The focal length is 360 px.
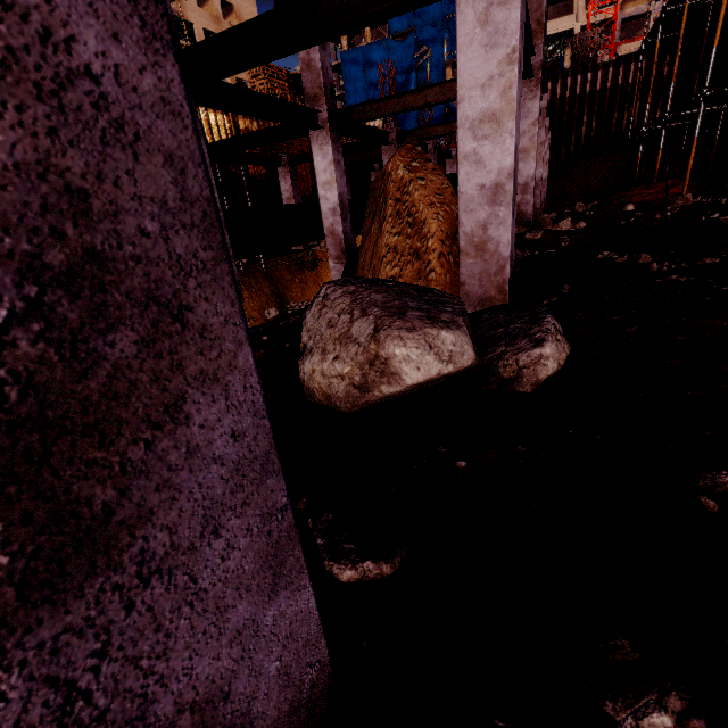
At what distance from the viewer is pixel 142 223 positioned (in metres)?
0.42

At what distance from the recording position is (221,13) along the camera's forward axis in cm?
4509

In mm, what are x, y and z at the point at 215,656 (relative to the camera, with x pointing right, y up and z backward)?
(-235, -464, -577)

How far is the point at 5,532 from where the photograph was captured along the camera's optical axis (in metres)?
0.33

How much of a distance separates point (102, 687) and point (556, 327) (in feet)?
9.62

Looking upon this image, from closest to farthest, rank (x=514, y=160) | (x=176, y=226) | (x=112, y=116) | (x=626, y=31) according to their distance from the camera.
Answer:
(x=112, y=116) → (x=176, y=226) → (x=514, y=160) → (x=626, y=31)

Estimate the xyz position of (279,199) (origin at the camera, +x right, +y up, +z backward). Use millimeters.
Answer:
(-5140, 9970, -22078)

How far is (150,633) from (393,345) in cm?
194

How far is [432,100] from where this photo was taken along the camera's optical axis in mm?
8555

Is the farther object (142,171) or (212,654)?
(212,654)

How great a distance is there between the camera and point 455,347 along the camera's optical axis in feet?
7.66

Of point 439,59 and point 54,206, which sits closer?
point 54,206

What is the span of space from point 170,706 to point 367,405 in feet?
7.88

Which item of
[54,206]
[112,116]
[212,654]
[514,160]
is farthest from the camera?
[514,160]

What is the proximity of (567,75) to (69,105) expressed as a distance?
28.8 metres

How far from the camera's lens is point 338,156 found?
10047 mm

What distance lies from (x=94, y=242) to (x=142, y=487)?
29cm

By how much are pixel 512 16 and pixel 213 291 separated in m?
4.73

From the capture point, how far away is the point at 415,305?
264cm

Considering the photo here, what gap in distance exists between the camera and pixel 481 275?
4605mm

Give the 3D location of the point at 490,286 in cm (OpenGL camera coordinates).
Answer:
(161, 99, -461)

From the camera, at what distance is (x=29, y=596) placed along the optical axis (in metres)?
0.35
